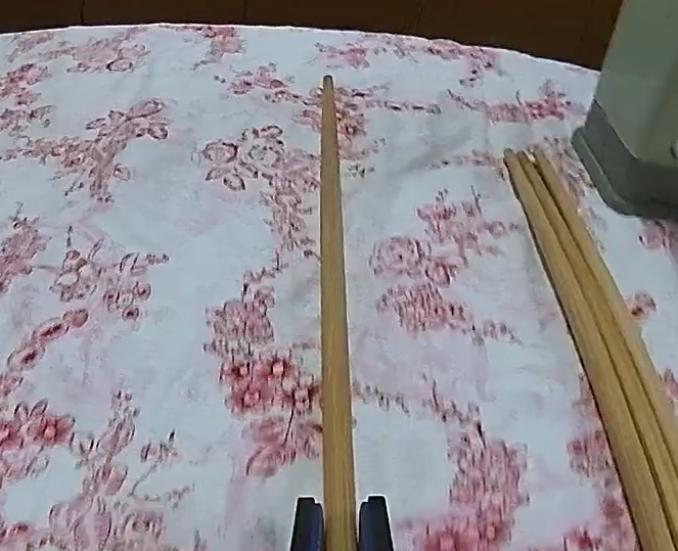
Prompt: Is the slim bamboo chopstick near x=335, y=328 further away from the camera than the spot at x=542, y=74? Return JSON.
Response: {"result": false}

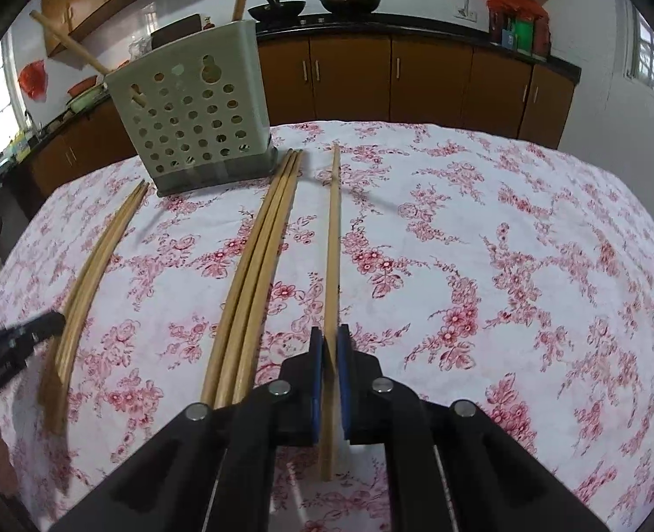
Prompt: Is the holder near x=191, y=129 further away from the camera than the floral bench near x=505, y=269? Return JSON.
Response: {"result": true}

